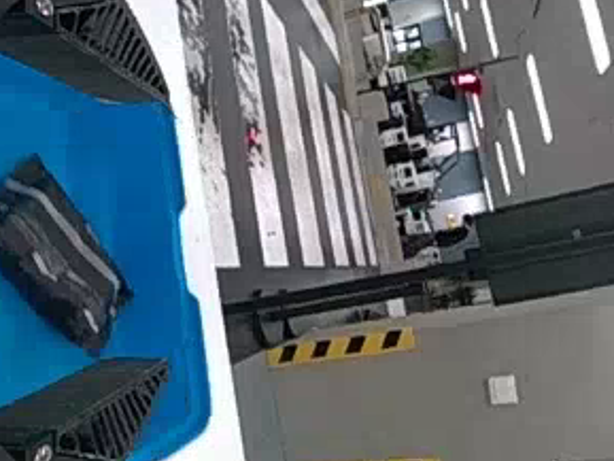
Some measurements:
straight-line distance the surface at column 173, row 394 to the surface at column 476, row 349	6.8 feet.
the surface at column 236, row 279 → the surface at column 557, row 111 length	16.2 feet.
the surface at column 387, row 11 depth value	28.1 feet.
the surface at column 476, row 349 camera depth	7.2 feet.
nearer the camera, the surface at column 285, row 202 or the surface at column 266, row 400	The surface at column 266, row 400.
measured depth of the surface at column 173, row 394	1.3 feet.
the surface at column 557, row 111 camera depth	17.9 feet.
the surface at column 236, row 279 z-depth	7.8 feet.
